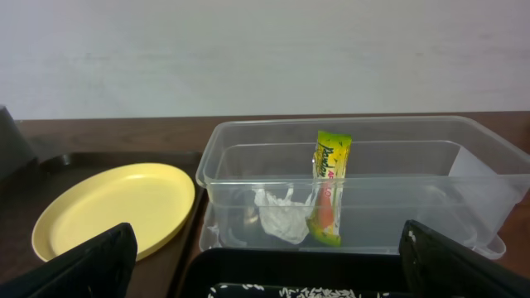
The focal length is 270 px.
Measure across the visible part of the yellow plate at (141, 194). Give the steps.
True size ≈ 18.0 cm
Opposite edges: (43, 212), (188, 211)
Size in pixels = √((188 - 43)² + (212 - 211)²) = 145 px
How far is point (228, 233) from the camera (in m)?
0.28
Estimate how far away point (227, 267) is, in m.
0.26
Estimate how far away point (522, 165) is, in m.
0.25
